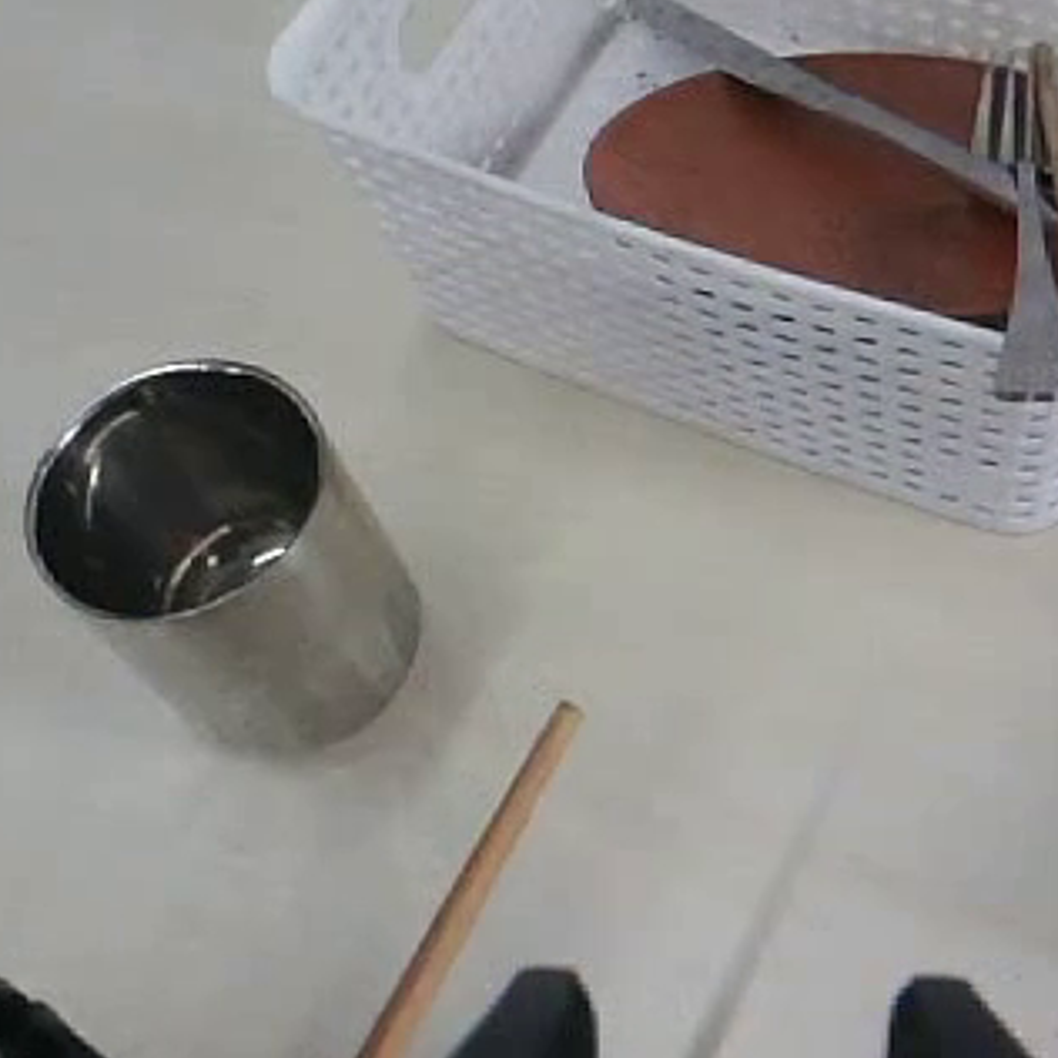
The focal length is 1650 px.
**Question:** Would a gripper entering from the left border of the photo reach the basket located at (858, 390) sooner than one entering from the right border?
Options: yes | no
**Answer:** no

**Question:** Moving sideways at a steady speed, the cup would exit the picture quickest by heading which way, left or right?
Options: left | right
**Answer:** left

